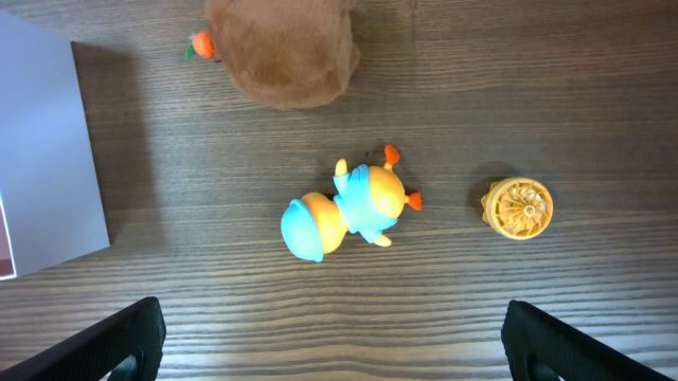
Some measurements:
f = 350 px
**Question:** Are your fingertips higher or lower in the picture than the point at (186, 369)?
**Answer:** The fingertips are higher in the picture.

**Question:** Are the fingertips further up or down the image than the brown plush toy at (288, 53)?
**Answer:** The fingertips are further down in the image.

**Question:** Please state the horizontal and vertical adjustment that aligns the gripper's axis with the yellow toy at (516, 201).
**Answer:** Aligning the claw with the yellow toy at (516, 201) in the tool frame takes 14.5 cm right and 5.2 cm down.

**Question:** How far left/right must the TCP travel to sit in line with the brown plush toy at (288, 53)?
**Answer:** 3.0 cm left to line up with the brown plush toy at (288, 53).

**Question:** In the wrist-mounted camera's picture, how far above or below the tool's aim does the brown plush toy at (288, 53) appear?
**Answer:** Moving 6.0 cm up aligns it.

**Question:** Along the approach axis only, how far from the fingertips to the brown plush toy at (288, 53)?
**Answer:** Estimated 15.9 cm.

